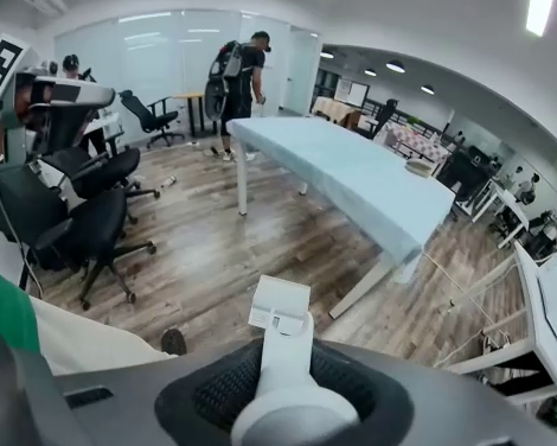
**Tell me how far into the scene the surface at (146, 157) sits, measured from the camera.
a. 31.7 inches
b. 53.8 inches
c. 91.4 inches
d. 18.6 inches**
c.

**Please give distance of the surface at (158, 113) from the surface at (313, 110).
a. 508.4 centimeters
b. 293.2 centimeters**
b.

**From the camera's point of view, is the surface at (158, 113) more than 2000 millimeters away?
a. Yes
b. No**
a.

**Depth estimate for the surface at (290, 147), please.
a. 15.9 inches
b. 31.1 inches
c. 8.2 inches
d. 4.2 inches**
b.

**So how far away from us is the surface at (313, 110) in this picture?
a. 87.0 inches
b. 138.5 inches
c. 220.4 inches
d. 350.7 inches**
b.

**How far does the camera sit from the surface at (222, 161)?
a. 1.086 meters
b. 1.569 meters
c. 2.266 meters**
c.

